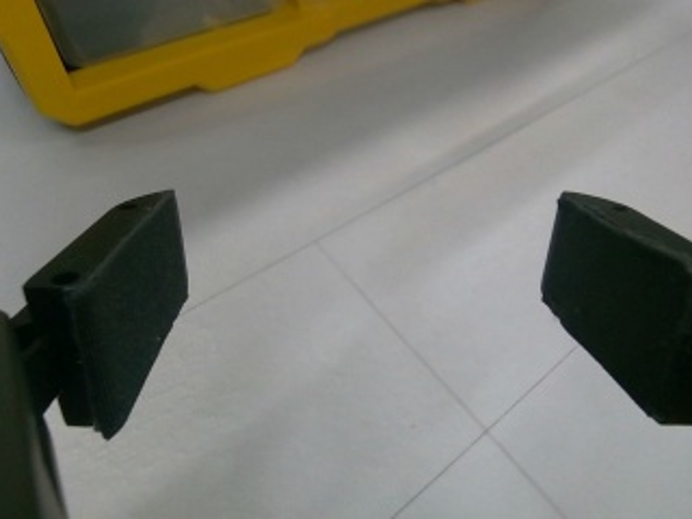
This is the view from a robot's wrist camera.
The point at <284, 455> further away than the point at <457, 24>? Nope
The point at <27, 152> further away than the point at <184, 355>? Yep
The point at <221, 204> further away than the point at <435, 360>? Yep
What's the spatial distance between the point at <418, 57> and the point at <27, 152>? Best guess: 20.9cm.
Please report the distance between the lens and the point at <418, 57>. 27.5cm from the camera.
